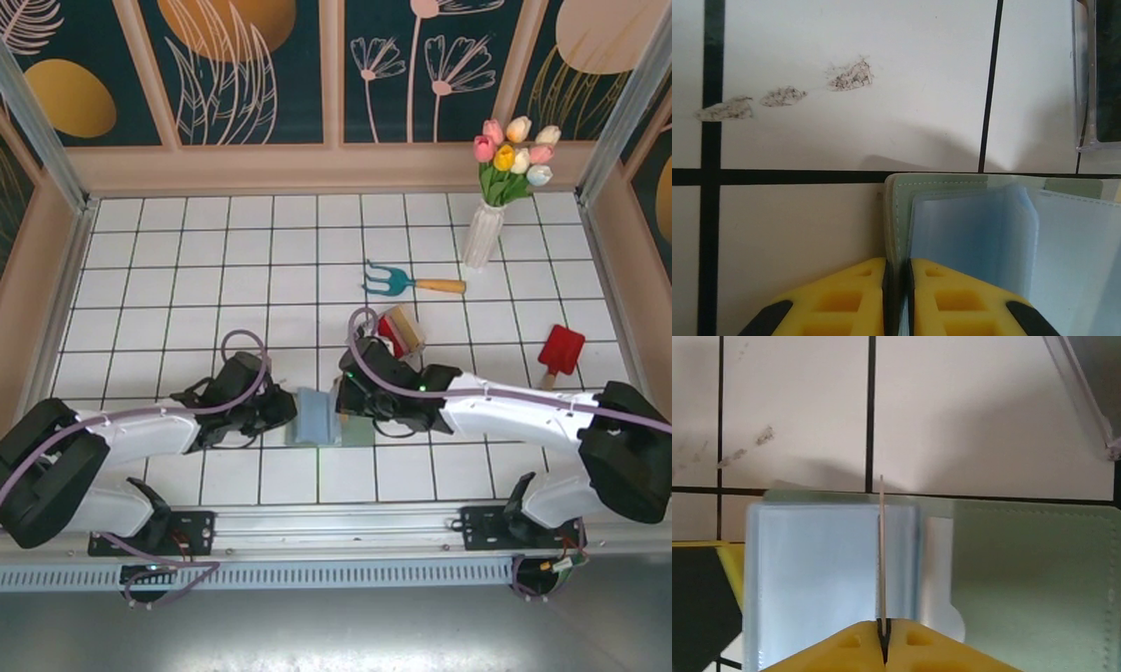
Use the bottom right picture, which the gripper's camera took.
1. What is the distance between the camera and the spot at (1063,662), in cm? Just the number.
14.6
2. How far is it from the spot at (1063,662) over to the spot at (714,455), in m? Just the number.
0.204
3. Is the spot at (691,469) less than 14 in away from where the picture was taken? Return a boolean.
true
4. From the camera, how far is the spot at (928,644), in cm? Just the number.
7.8
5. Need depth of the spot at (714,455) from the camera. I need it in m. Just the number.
0.225
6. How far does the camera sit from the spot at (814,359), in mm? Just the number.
193
